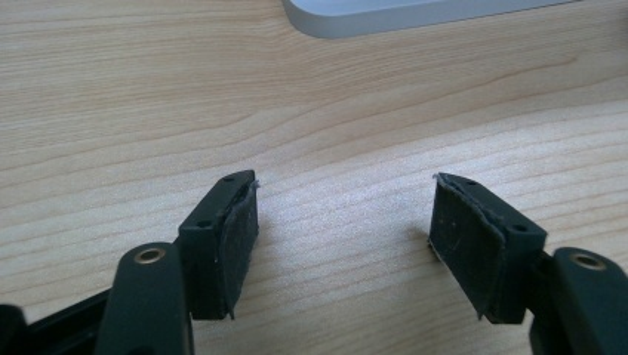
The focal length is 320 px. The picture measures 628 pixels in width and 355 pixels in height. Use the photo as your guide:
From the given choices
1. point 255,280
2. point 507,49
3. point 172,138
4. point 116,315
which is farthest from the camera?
point 507,49

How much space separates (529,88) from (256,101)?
12.3cm

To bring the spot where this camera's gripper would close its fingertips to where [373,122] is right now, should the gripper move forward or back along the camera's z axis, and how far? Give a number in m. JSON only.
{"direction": "forward", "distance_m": 0.020}

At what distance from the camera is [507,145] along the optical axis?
0.129 meters

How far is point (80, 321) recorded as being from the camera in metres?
0.061

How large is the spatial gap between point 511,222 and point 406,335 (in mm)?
48

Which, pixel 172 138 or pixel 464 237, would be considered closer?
pixel 464 237

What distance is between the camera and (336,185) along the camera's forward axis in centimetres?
11.9

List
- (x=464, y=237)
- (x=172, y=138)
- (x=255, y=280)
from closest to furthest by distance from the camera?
(x=464, y=237) → (x=255, y=280) → (x=172, y=138)

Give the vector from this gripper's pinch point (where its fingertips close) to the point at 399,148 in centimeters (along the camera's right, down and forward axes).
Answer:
(2.4, -1.9, 1.4)

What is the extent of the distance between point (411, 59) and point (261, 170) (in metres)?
0.091

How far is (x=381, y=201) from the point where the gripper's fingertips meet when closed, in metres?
0.015

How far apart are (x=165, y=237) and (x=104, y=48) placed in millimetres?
108

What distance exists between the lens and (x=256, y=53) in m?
0.154

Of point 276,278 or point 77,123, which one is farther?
point 77,123

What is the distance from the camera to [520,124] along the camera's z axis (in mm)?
134

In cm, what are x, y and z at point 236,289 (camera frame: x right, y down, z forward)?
(-1.8, 2.6, 7.6)

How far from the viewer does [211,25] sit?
6.44 inches

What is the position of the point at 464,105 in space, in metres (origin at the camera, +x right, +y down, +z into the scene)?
(0.065, -0.031, 0.139)

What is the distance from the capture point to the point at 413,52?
156 millimetres

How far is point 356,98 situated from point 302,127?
2.8cm

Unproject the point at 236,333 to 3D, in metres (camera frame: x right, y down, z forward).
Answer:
(-0.023, 0.046, 0.094)

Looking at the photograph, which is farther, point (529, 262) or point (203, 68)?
point (203, 68)

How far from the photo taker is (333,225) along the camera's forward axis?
11.1 cm

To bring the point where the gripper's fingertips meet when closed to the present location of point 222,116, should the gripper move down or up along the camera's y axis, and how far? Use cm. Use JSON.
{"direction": "up", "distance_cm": 3.3}

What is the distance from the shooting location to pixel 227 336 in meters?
0.093

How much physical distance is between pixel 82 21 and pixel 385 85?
0.158 m
